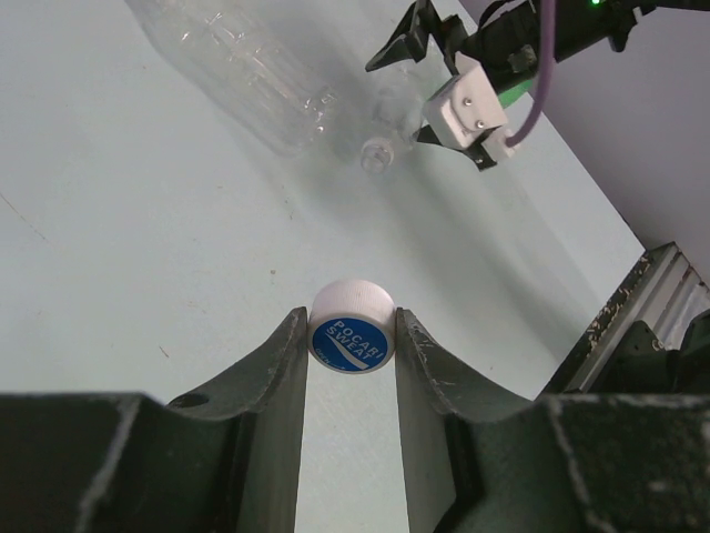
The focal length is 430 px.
**Question:** What is the current distance between the fingertips and the bottle located at column 211, row 39? Roughly is fine. Don't use digits.
**Answer:** thirty-nine centimetres

